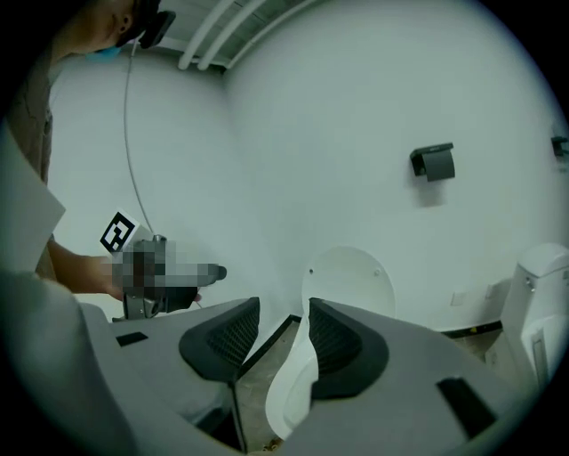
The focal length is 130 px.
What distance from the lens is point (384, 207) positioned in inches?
22.06

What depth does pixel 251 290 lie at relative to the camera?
0.911 metres

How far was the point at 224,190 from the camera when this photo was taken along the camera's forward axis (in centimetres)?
84.2

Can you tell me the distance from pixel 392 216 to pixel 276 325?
1214 mm

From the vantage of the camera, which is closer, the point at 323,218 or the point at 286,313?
the point at 323,218

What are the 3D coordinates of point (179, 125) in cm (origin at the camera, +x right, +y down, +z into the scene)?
(-68.2, -66.5, 60.1)

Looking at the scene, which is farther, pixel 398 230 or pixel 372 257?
pixel 398 230

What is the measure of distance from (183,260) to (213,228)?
0.256 meters

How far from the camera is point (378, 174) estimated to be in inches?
21.17

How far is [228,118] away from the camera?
2.914 ft

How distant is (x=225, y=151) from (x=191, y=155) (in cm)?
25.6

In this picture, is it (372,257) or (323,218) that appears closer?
(372,257)

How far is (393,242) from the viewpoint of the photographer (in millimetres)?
568

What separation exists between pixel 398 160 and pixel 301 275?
925 millimetres

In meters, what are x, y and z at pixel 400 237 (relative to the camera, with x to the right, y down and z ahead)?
(0.571, 0.045, 0.542)

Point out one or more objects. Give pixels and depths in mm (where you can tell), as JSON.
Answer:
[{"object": "black box", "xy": [433, 163]}, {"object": "raised seat", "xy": [348, 281], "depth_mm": 445}]

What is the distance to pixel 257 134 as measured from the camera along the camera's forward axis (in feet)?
2.821

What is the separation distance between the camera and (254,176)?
0.980 meters
